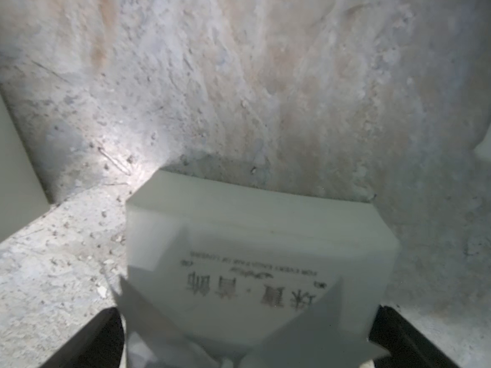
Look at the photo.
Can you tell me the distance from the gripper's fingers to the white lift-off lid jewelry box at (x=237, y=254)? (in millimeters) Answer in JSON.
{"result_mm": 35}
